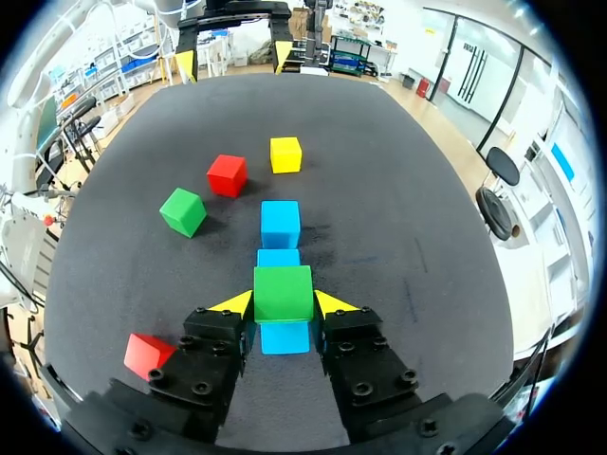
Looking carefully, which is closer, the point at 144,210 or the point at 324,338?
the point at 324,338

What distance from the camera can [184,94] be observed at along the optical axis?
1.181 feet

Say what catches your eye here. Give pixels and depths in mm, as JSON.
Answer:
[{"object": "green cube", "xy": [283, 292], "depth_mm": 93}]

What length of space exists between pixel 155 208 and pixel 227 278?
0.121 m

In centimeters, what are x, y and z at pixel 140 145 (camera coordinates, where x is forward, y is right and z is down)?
(25.0, -25.2, -12.6)

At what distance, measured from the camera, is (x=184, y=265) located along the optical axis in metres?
0.157

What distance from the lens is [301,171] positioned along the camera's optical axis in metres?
0.228

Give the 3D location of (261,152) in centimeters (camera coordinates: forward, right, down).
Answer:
(24.3, -3.8, -8.7)

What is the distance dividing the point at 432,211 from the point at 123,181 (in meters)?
0.421

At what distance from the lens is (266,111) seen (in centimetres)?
30.5

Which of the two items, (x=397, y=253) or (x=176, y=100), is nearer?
(x=397, y=253)

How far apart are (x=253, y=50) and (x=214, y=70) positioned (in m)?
1.135

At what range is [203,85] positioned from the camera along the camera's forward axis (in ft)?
1.265

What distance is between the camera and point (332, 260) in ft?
0.561

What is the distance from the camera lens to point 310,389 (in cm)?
11.0

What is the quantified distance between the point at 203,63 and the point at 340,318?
12.581 ft

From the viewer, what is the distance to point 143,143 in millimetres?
252

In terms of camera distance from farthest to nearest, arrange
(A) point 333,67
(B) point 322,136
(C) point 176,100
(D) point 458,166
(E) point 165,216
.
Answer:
(A) point 333,67 → (D) point 458,166 → (C) point 176,100 → (B) point 322,136 → (E) point 165,216
